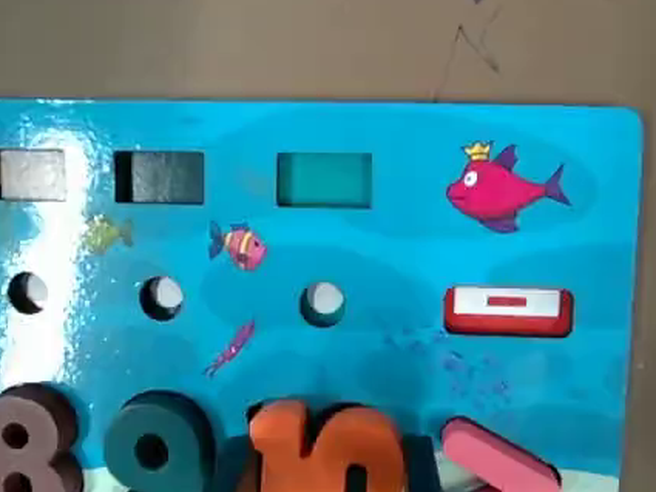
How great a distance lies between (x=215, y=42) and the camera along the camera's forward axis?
0.161 m

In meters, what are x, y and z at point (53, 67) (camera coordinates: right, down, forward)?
(-0.074, -0.049, 0.167)

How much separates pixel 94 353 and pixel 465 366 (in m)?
0.101

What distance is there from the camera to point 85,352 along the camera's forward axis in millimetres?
168

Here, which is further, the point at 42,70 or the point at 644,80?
the point at 42,70

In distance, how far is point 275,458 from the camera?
14.7cm

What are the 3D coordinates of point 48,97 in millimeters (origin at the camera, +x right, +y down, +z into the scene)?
(-76, -40, 168)

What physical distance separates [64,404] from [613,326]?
150 millimetres

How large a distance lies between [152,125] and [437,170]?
7.6 centimetres

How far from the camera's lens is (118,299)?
16.6 centimetres

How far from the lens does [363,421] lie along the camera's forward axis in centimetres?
14.5

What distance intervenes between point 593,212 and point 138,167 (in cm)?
11.9

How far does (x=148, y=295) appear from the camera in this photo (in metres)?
0.167

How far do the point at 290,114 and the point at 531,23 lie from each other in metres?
0.066

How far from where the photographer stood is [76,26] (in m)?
0.165

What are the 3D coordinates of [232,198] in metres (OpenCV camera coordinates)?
(-0.025, -0.012, 0.159)

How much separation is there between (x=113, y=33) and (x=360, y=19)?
6.6cm

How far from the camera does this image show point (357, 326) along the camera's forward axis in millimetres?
157

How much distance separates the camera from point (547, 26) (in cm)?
14.9
